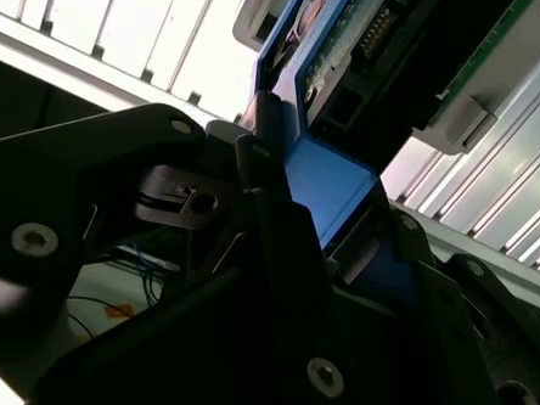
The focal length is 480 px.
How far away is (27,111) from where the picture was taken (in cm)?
125.0

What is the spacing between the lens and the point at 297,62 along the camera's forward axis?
6.49 inches

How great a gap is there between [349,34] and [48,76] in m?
0.31

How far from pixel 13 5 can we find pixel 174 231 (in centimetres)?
31.3

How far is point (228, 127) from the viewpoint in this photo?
12.8cm

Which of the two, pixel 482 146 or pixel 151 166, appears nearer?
pixel 151 166

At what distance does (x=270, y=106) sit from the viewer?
0.494 feet

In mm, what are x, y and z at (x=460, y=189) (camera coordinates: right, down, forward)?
(165, -12, 416)

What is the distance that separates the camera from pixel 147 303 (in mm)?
1434

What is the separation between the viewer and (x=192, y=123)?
0.11m

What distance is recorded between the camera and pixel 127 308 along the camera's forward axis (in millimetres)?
1451

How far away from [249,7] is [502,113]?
0.21 m

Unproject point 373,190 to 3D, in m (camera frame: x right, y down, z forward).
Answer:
(0.029, -0.004, 0.135)

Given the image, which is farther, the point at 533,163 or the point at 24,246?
the point at 533,163

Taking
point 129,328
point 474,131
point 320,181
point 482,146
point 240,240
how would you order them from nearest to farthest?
point 129,328
point 240,240
point 320,181
point 474,131
point 482,146

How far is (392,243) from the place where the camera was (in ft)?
0.38

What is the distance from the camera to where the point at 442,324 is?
87 millimetres

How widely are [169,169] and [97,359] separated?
0.05m

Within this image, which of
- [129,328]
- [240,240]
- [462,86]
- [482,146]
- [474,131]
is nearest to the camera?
[129,328]

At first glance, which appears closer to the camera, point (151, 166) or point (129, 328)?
point (129, 328)

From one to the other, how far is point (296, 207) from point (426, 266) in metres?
0.03

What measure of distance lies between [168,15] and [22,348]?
31.7 cm

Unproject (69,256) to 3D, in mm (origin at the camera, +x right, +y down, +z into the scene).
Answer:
(-29, 8, 70)
